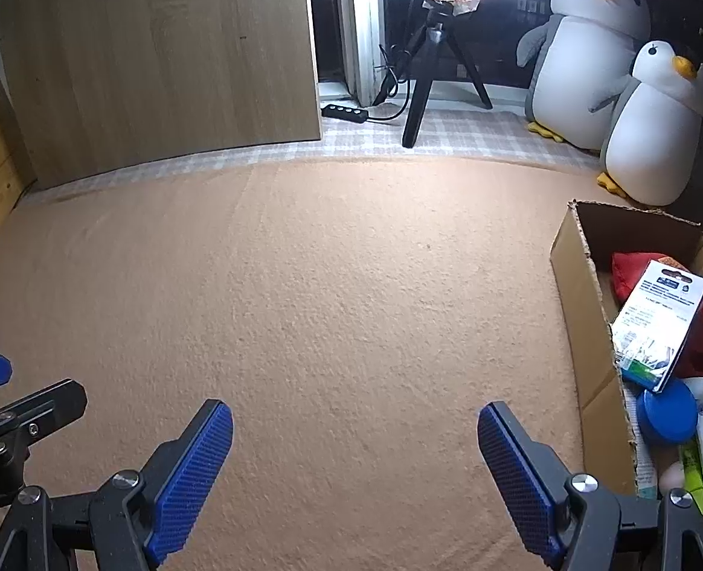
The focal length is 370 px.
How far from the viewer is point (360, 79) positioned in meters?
0.483

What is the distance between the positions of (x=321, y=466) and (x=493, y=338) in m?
0.152

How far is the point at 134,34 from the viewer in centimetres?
35.6

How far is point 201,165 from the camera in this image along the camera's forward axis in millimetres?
456

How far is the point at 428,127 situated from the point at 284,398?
0.396 meters

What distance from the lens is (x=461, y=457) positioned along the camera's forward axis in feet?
0.690

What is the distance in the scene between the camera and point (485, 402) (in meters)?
0.231

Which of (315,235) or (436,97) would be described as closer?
(315,235)

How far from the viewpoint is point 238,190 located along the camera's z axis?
403 millimetres

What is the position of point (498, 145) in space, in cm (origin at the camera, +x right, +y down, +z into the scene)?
(18.8, -18.2, 43.2)

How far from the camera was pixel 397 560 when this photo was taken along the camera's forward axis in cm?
17.3

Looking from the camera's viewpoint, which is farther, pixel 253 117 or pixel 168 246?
pixel 253 117

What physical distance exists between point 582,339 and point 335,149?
1.145 ft

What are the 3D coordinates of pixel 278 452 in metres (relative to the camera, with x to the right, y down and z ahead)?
(-0.048, 0.108, 0.222)

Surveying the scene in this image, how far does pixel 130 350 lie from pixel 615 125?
55.0 centimetres

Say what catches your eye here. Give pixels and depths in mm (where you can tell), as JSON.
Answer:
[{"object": "tan blanket", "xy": [322, 279], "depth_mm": 310}, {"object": "wooden panel", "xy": [159, 38], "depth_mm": 363}, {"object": "blue round lid", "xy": [668, 410]}, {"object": "red pouch", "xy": [633, 274], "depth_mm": 241}, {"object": "cardboard box", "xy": [571, 274], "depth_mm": 251}, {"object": "carded package", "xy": [659, 318], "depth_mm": 192}]

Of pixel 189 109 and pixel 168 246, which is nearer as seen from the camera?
pixel 168 246

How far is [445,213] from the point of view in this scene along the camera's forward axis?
0.348 metres
